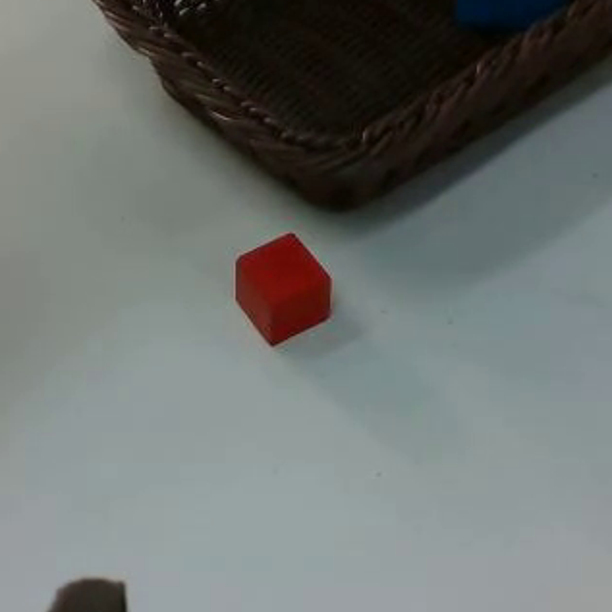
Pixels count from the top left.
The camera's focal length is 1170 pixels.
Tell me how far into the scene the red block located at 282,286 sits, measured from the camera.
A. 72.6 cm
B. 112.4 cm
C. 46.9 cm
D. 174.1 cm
C
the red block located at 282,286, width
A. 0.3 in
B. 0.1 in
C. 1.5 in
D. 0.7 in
C
